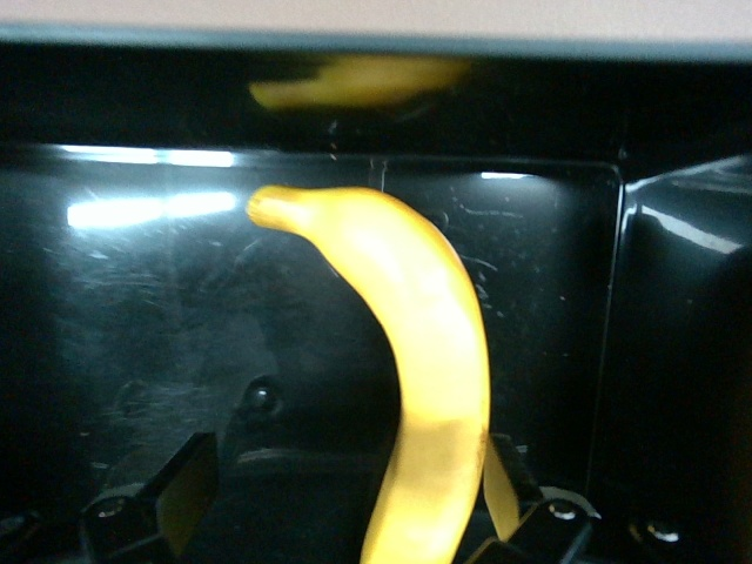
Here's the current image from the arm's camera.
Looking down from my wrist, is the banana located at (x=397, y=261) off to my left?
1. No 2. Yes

1. No

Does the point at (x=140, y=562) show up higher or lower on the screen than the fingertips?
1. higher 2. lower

2. lower

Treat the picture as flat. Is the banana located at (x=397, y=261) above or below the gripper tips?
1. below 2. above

2. above

